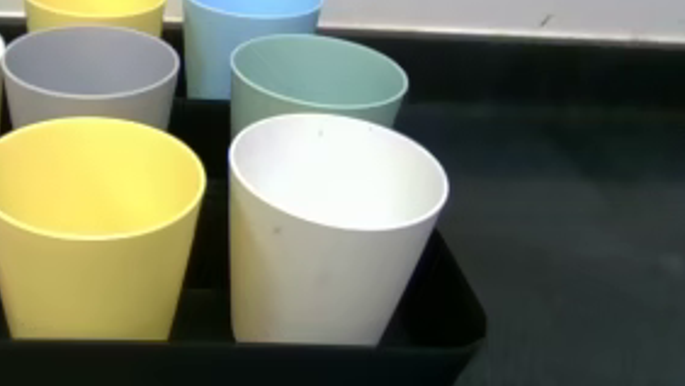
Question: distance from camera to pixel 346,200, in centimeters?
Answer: Somewhere near 30.6 centimeters.

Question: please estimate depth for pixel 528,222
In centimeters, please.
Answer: Its depth is about 44.0 centimeters.

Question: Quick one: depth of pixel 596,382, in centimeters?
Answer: Roughly 34.3 centimeters.

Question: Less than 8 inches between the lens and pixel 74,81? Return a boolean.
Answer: false

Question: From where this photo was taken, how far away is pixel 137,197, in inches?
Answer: About 11.1 inches.

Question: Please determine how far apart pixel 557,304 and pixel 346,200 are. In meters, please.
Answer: About 0.129 meters, straight-line.

